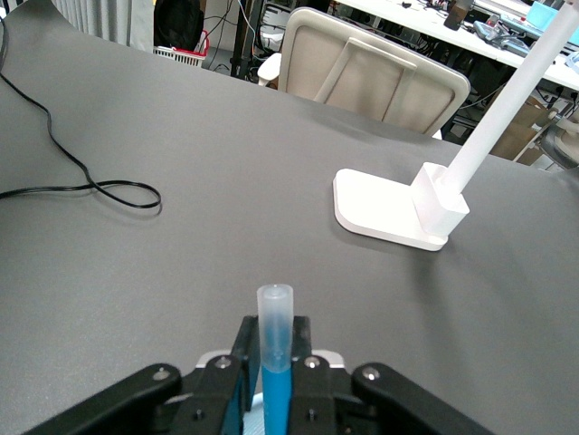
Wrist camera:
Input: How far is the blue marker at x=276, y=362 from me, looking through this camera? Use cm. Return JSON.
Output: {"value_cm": 14.6}
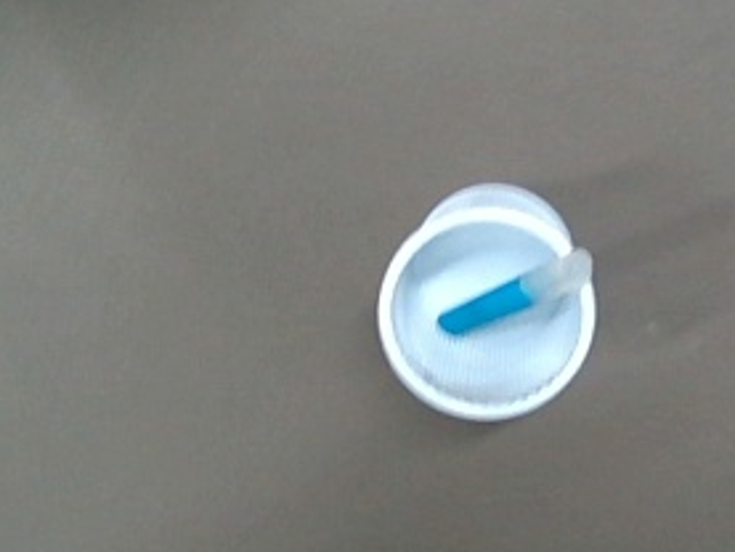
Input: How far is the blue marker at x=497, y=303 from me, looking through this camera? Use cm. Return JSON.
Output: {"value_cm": 46.3}
